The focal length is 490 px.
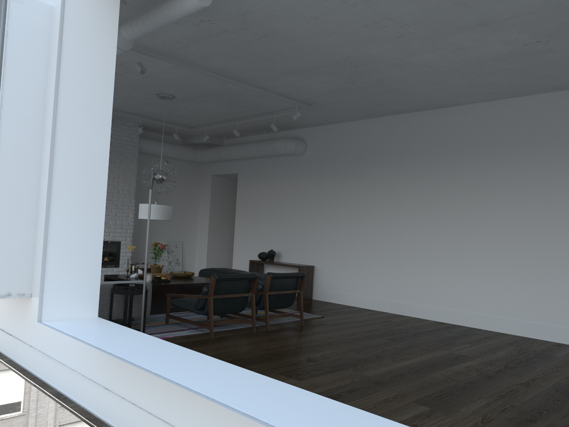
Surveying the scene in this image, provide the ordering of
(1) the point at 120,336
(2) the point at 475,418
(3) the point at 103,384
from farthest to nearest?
1. (2) the point at 475,418
2. (3) the point at 103,384
3. (1) the point at 120,336

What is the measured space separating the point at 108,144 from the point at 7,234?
1.34 metres

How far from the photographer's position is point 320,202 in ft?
29.8

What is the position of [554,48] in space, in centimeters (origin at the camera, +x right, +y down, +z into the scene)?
(275, -169, 503)

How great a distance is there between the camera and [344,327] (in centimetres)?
646

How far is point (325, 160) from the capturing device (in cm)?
907

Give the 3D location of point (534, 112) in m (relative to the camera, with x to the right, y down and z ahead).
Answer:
(3.34, -1.36, 6.60)

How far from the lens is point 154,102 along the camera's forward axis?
8.14 meters

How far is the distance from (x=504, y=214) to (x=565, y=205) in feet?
2.52

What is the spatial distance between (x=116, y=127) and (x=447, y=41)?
6700 millimetres

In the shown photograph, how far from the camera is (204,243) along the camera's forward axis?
11.5 m

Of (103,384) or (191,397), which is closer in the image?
(191,397)

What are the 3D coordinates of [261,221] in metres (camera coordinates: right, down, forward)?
(-0.46, 0.15, 10.16)

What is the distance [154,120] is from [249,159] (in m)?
2.19

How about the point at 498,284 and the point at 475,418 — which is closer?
the point at 475,418

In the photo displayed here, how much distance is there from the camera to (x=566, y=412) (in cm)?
359

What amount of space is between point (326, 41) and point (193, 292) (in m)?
3.85

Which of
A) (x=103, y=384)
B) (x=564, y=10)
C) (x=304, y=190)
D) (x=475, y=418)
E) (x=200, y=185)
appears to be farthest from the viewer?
(x=200, y=185)

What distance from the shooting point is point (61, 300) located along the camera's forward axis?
296cm

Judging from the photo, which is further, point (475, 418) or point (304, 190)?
point (304, 190)

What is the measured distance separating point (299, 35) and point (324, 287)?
5.00m

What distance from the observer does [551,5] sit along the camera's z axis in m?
4.16

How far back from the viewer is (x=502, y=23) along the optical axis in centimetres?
454
